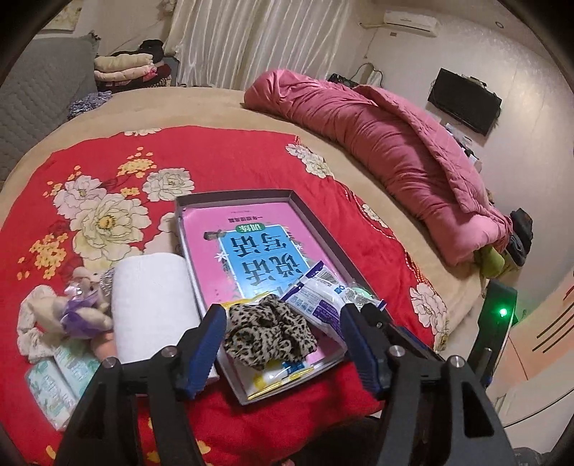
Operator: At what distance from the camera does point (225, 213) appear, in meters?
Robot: around 0.360 m
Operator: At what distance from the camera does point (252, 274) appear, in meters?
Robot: around 0.296 m
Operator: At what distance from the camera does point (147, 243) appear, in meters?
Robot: around 0.281 m
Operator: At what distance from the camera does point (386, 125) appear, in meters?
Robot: around 0.636 m
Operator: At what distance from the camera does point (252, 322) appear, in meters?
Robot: around 0.191 m
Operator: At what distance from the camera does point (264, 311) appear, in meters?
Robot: around 0.209 m
